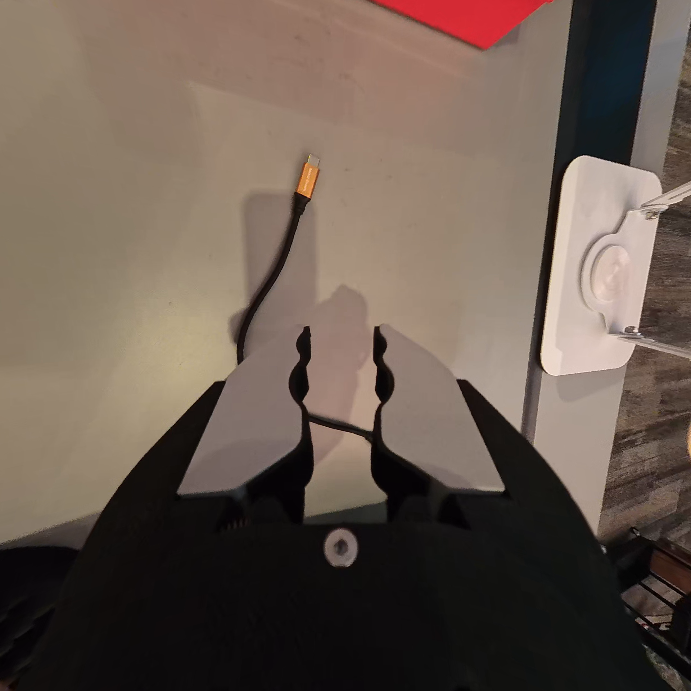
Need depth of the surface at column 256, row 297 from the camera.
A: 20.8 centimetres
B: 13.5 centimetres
A

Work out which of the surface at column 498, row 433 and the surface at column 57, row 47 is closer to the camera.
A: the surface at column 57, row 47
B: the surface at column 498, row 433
B

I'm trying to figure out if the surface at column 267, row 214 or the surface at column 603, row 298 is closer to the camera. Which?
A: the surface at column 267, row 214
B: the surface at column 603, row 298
A

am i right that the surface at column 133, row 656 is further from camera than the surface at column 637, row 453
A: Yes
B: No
B

